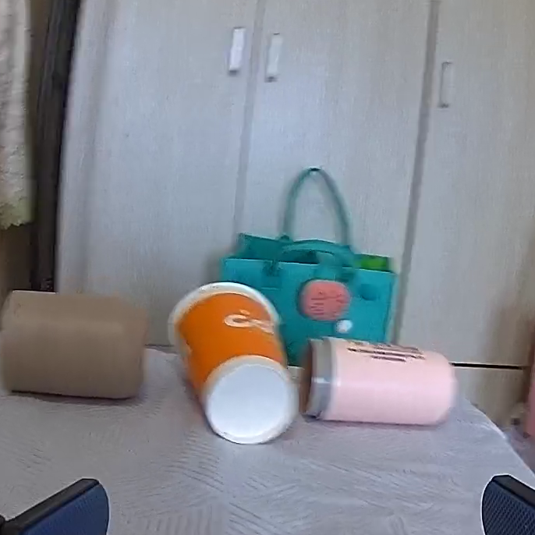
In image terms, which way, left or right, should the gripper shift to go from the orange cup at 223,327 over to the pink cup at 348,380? right
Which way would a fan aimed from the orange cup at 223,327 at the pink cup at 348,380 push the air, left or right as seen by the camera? right
